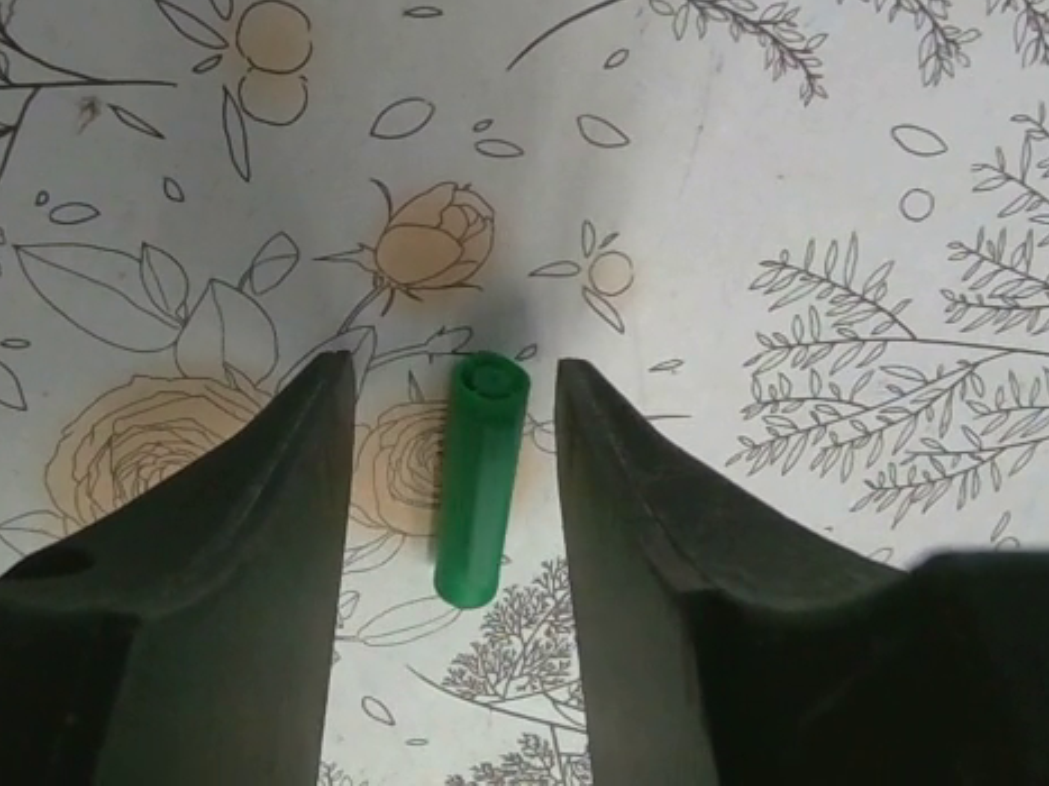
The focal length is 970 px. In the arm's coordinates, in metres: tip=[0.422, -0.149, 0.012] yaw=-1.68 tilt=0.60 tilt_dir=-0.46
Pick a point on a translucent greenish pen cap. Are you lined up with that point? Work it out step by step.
Translucent greenish pen cap: at (486, 380)
Spot straight below the gripper: (457, 372)
Offset right in the picture: about 0.005 m
Offset up in the picture: about -0.001 m
Picture right, in the arm's axes = (cos(yaw), sin(yaw)) = (cos(-1.68), sin(-1.68)) = (-0.109, -0.994)
Picture up, in the arm's axes = (-sin(yaw), cos(yaw)) = (0.994, -0.109)
Move = offset right * picture right + offset up * picture up = 0.005 * (-0.109, -0.994) + (-0.001) * (0.994, -0.109) = (-0.002, -0.005) m
Target = tip + move = (0.422, -0.149) + (-0.002, -0.005) = (0.420, -0.154) m
Distance to move = sqrt((-0.002)^2 + (-0.005)^2) = 0.005 m
Lined up (within 0.02 m)? 0.005 < 0.02, so yes
